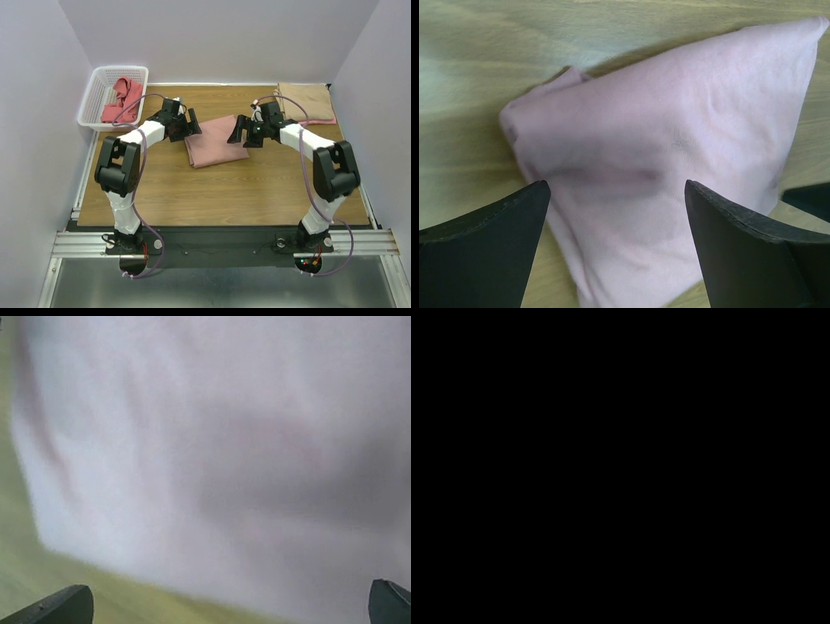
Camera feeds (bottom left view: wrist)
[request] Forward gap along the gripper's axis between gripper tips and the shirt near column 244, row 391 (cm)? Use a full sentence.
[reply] The axial distance from the jaws to the shirt near column 244, row 391 is 7.9 cm.
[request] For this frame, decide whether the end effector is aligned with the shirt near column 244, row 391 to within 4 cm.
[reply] yes
